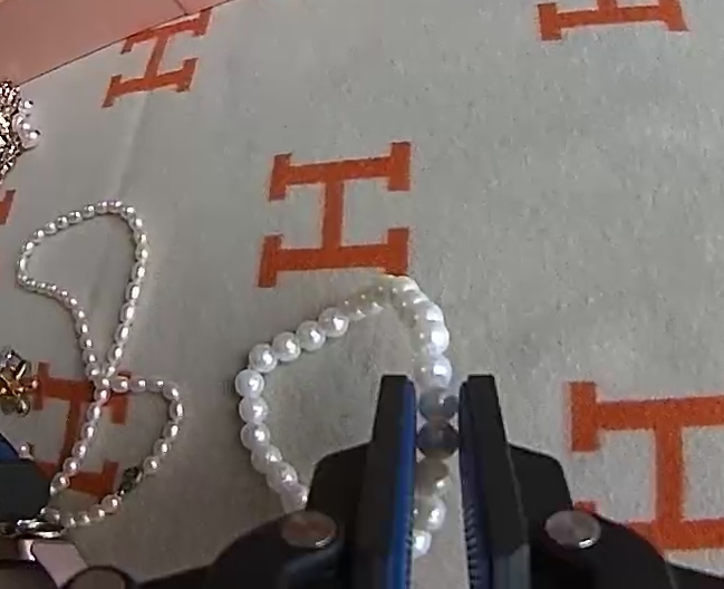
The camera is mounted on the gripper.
(1) does the point at (312,44) exceed 0.3 m in distance from the camera
Answer yes or no.
Solution: No
(2) What depth does the camera see the point at (357,235) at?
Solution: 0.19 m
(3) Let me know the depth of the point at (61,508).
Solution: 0.19 m
(4) Find which of the point at (634,503) and the point at (451,277) lies farther from the camera.
Solution: The point at (451,277)
(5) I'd like the distance from the camera to the point at (249,172).
Solution: 0.21 m
(6) So how far away from us is the point at (565,360) in this picture?
Solution: 0.15 m
(7) how far is the point at (565,360) from the point at (357,235) in real life
Solution: 0.07 m
